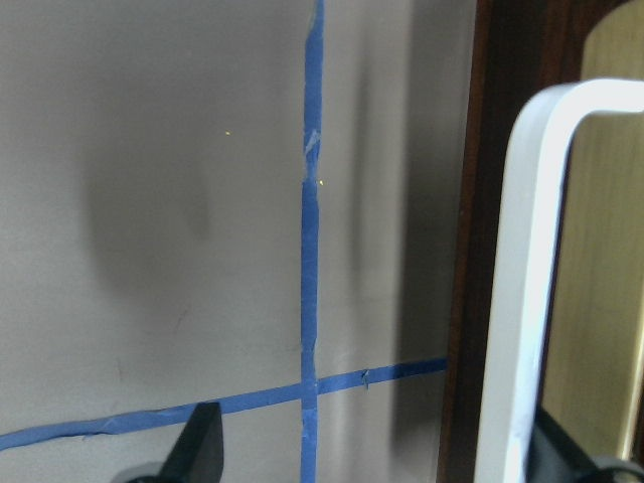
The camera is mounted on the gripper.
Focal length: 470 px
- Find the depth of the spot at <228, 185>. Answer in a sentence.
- The spot at <228, 185> appears at a camera distance of 9.5 inches.
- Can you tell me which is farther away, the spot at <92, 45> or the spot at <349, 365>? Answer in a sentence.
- Checking the spot at <92, 45> against the spot at <349, 365>, the farther from the camera turns out to be the spot at <349, 365>.
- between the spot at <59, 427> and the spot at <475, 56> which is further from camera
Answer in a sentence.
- Of the spot at <59, 427> and the spot at <475, 56>, the one with the larger depth is the spot at <475, 56>.
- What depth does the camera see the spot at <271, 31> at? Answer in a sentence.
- The z-distance from the camera to the spot at <271, 31> is 9.3 inches.
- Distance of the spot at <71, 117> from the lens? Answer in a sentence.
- From the lens, the spot at <71, 117> is about 8.3 inches away.
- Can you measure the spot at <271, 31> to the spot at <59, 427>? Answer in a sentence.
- The spot at <59, 427> lies at a distance from the spot at <271, 31> of about 8.8 inches.
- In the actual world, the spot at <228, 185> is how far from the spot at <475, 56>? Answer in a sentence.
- The distance separating the spot at <228, 185> and the spot at <475, 56> is roughly 6.6 inches.
